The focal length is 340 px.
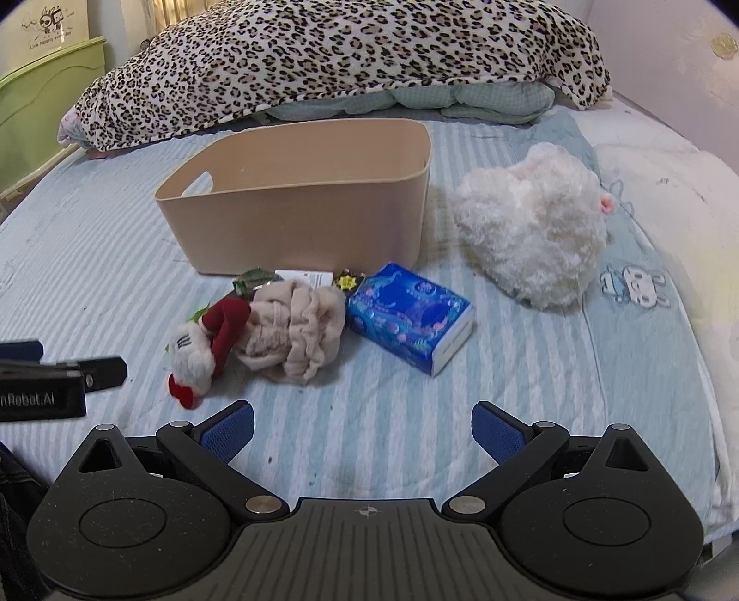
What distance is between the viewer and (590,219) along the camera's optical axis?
239 millimetres

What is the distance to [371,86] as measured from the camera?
0.615 metres

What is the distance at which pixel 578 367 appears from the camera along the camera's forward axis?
0.277 m

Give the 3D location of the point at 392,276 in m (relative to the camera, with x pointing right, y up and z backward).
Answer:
(0.022, 0.043, -0.311)

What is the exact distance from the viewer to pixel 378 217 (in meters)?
0.289

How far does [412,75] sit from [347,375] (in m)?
0.651

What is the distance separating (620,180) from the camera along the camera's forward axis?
44.0cm

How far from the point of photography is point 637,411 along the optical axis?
0.791ft

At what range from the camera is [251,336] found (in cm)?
24.4

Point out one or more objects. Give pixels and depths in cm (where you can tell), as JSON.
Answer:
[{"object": "green cabinet", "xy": [42, 97]}, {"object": "blue tissue pack", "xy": [409, 315], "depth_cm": 28.3}, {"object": "fluffy white plush", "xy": [531, 231], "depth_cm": 28.3}, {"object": "beige crumpled cloth", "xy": [296, 333], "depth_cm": 25.0}, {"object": "beige bin", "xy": [296, 222], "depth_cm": 29.8}]

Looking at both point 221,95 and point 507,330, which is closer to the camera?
point 507,330

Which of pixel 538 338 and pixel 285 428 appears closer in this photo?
pixel 285 428

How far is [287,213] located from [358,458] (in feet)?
0.700

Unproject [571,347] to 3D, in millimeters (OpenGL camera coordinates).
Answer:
(195, -23, -292)

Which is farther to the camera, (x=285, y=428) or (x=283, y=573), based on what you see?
(x=285, y=428)

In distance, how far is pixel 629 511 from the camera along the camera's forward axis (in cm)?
4.5

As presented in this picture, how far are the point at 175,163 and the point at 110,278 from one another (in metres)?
0.370
